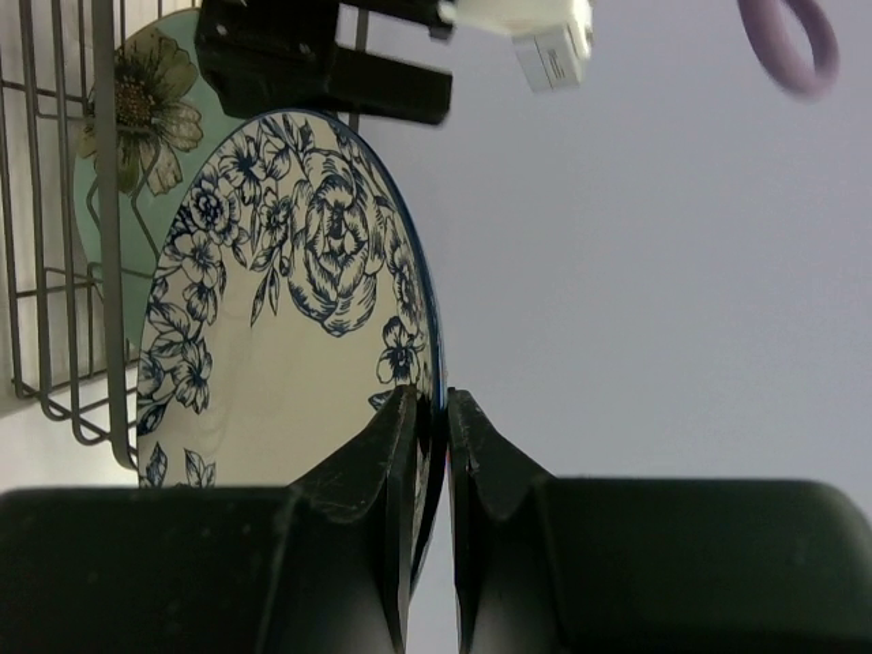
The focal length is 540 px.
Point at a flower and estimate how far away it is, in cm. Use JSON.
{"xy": [192, 374], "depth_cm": 23.5}
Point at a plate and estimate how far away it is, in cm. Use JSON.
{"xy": [292, 312], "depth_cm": 20.2}
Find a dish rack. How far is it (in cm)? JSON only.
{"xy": [71, 361], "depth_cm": 32.3}
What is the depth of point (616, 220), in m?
0.397
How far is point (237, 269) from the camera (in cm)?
22.2
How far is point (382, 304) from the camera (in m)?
0.164
